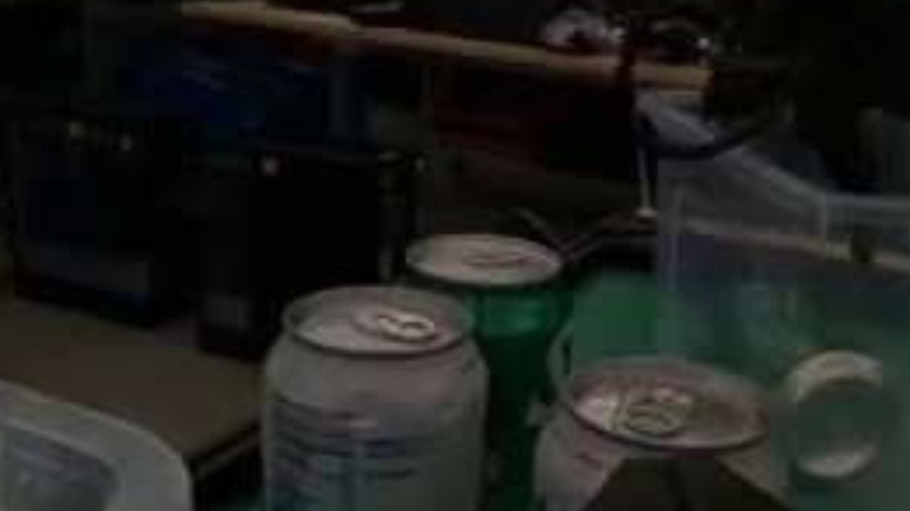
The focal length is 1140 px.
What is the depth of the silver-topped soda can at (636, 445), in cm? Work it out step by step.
Physical size ≈ 5.9 cm
Endpoints: (537, 474), (766, 409)
Apparent size = √((766 - 537)² + (474 - 409)²) = 238 px
Depth = focal length · physical size / apparent size = 1140 · 5.9 / 238 = 28.3 cm
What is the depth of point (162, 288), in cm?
296.6
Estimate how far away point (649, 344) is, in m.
0.66
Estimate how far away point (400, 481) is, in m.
0.31
